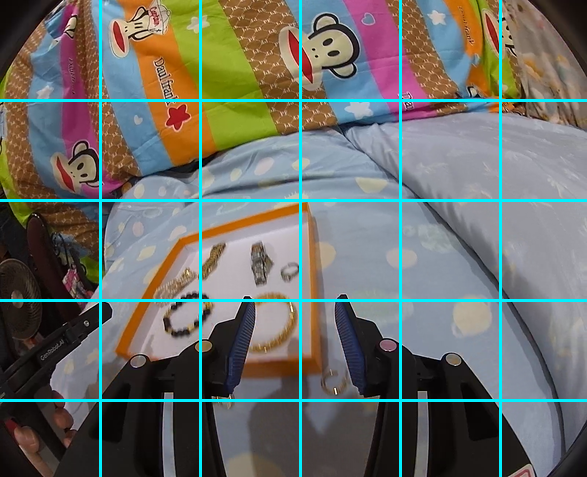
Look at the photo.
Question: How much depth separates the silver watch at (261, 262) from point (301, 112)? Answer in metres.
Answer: Around 0.226 m.

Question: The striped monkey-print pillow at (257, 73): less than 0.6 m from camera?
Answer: Yes.

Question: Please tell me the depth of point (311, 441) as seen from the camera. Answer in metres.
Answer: Around 0.100 m.

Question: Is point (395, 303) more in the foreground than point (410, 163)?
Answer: Yes.

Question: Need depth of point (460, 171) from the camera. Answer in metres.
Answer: Around 0.222 m.

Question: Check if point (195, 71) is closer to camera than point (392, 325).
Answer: No.

